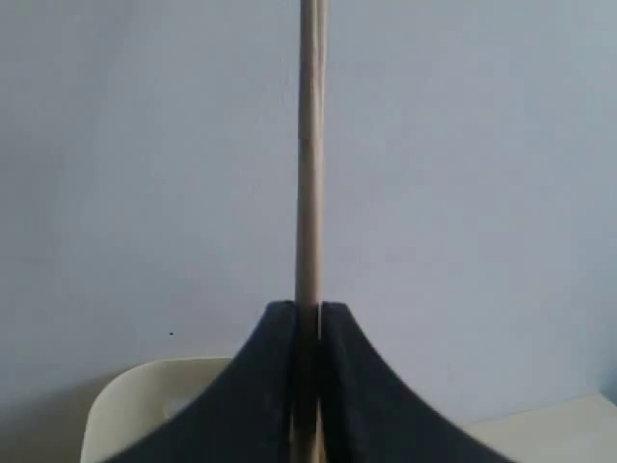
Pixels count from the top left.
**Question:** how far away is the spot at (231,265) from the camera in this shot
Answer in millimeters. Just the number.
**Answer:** 316

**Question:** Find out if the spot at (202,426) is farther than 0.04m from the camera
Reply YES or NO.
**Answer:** YES

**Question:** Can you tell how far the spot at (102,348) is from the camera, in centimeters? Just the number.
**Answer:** 30.2

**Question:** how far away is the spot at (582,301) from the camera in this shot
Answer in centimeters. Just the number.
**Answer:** 53.0

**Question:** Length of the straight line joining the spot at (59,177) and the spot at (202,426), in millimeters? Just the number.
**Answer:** 217

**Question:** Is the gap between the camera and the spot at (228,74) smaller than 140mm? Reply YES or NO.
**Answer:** NO

